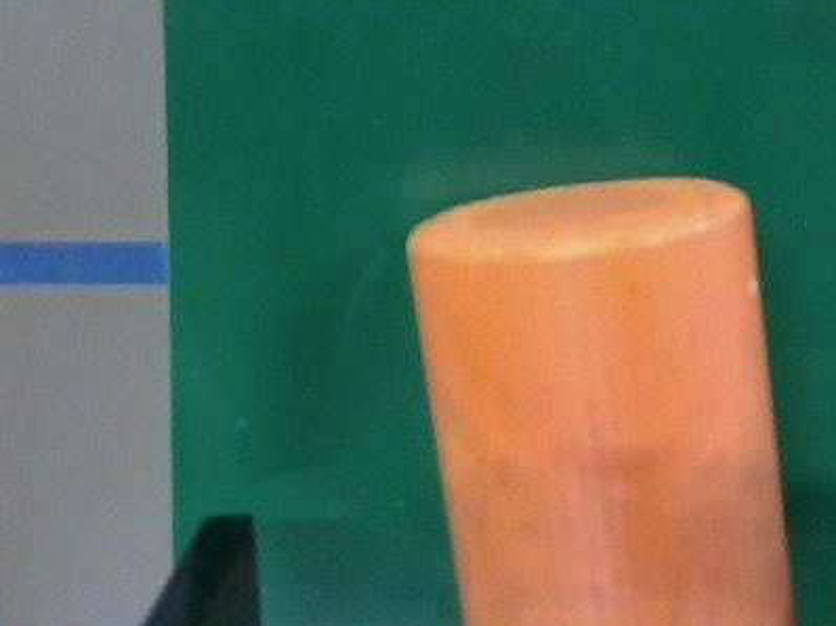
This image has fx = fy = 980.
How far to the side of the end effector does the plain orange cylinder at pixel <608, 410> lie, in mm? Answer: Estimate: 5 millimetres right.
